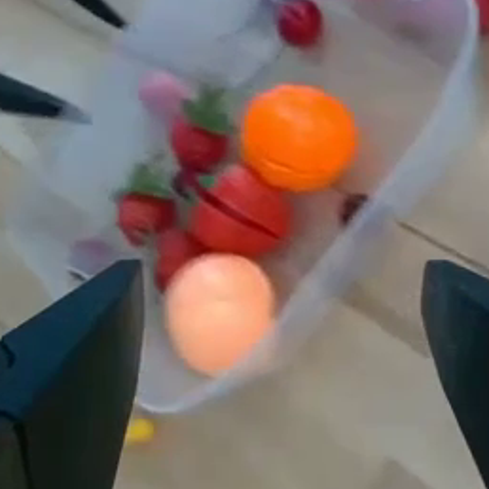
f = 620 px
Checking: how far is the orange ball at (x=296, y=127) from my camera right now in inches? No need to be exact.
around 11 inches
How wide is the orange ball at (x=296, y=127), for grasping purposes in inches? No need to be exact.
around 2 inches
